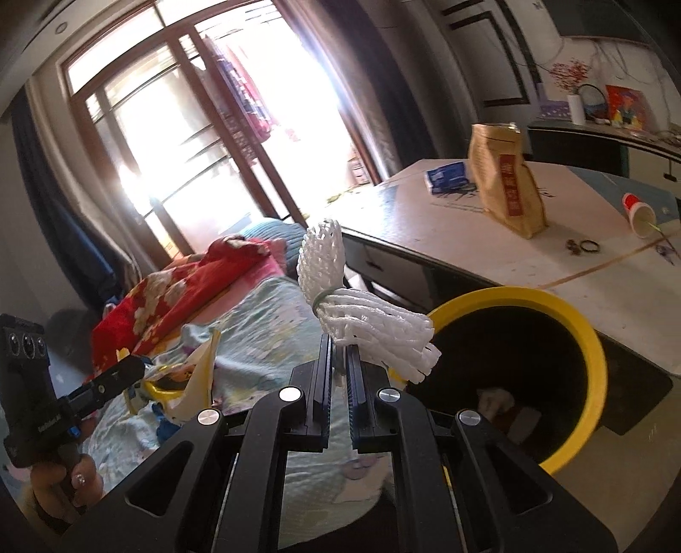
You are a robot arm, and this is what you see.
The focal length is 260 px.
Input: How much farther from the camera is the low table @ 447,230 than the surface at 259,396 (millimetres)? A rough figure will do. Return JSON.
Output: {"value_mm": 356}
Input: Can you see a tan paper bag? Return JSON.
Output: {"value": true}
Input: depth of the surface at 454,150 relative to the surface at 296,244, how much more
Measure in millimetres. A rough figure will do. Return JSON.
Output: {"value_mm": 884}
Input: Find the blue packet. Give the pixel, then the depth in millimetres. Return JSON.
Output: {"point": [447, 177], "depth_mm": 821}
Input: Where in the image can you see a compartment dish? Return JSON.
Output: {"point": null}
